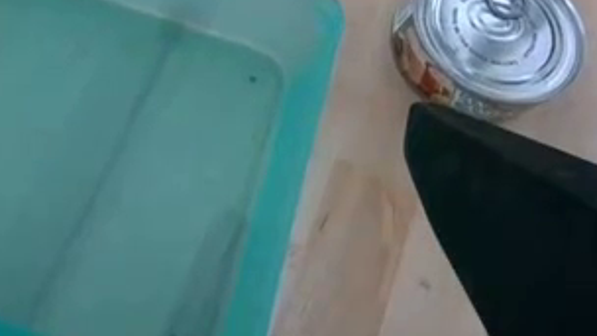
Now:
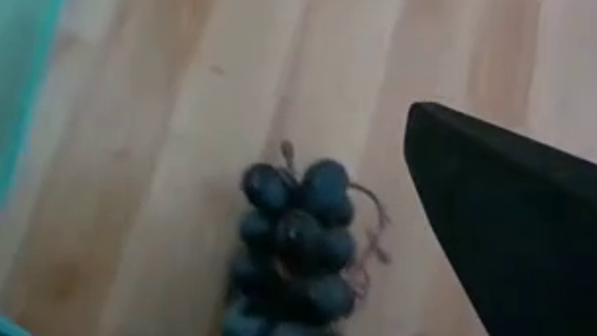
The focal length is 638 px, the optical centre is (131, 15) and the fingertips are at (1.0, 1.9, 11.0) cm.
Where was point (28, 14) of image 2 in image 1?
[237, 208]
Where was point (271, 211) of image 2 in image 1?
out of view
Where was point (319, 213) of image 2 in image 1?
out of view
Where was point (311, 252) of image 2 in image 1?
out of view
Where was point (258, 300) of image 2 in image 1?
out of view
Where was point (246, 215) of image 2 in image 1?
out of view
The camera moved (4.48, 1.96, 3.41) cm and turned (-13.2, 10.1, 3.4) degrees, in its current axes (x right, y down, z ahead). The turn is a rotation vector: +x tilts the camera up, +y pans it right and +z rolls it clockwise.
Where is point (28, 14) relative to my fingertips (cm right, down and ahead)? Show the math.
In image 1: (237, 208)
Lens distortion: small
Without the rotation = (237, 208) rotated by (13.2, -10.1, -3.4) degrees = (128, 51)
Disparity in x = 128 - 28 = 100 px
Pixels from centre = 128 - 131 = -3 px
Depth = (focal length * move right - pixels from centre * move ahead) / disparity = (638 * 4.48 - (-3) * 3.41) / 100 = (2858.24 - (-10.23)) / 100 = 2868.47 / 100 = 28.7 cm
Right of the camera = (x - centre x) * depth / focal length = (28 - 131) * 28.7 / 638 = -4.6 cm
Down from the camera = (y - centre y) * depth / focal length = (14 - 15) * 28.7 / 638 = 0.0 cm
From the fingertips = (right, down, depth) - fingertips = (-4.6, 0.0, 28.7) - (1.0, 1.9, 11.0) = (-5.6, -1.9, 17.7) cm
Would the fingertips close on that exact spot? no
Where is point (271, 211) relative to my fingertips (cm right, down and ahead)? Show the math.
In image 1: out of view, so can't triangulate
Depth: about 24.4 cm
Right of the camera = (x - centre x) * depth / focal length = (271 - 131) * 24.4 / 638 = 5.4 cm
Down from the camera = (y - centre y) * depth / focal length = (211 - 15) * 24.4 / 638 = 7.5 cm
From the fingertips = (right, down, depth) - fingertips = (5.4, 7.5, 24.4) - (1.0, 1.9, 11.0) = (4.4, 5.6, 13.4) cm
Would the fingertips close on that exact spot? no
